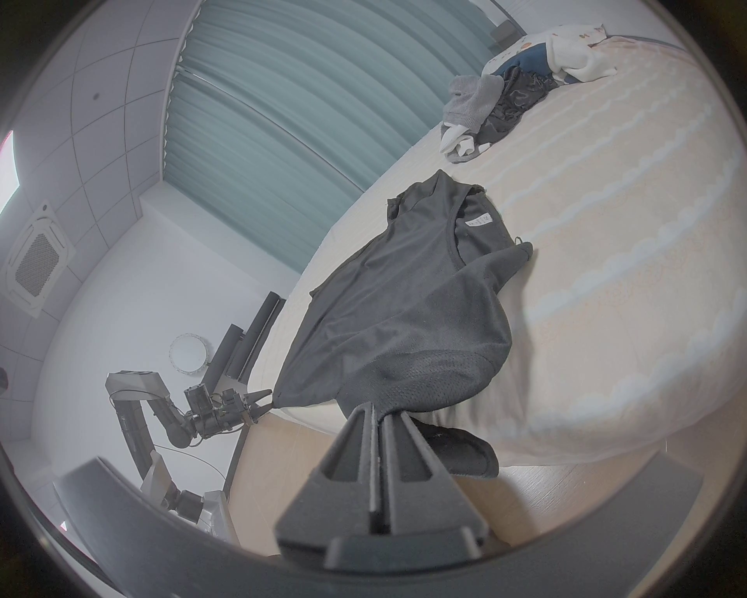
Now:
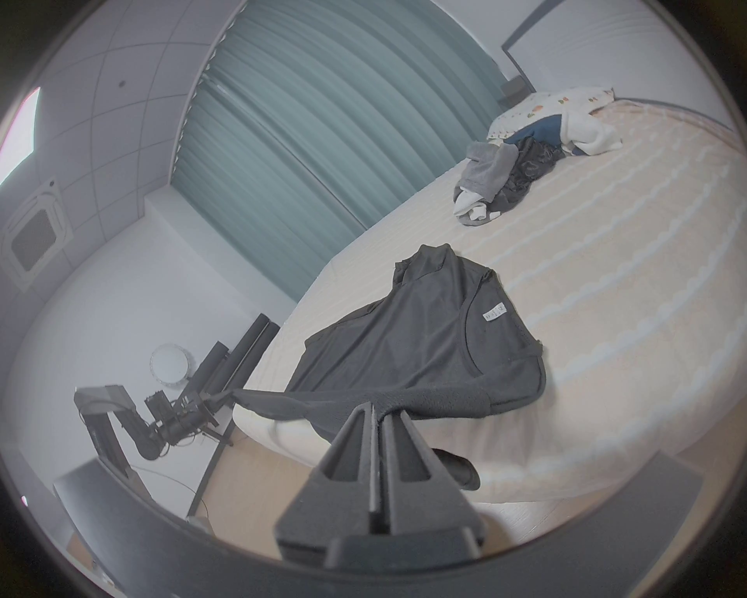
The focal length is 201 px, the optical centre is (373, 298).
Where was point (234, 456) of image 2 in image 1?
[259, 432]
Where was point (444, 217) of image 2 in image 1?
[435, 162]
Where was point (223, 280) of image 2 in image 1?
[229, 264]
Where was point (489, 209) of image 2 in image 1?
[477, 141]
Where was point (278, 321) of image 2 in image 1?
[286, 295]
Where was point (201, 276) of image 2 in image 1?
[207, 263]
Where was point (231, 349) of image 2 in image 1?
[246, 330]
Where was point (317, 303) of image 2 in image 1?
[317, 270]
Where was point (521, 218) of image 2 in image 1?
[512, 144]
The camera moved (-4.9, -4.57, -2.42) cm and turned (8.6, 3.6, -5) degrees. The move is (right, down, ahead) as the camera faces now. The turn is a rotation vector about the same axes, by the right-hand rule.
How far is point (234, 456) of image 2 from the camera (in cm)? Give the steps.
In image 1: (259, 432)
Lens distortion: too large to triangulate
Estimated depth ≈ 142.2 cm
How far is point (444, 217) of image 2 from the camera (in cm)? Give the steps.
In image 1: (435, 162)
Lens distortion: too large to triangulate
Estimated depth ≈ 60.2 cm
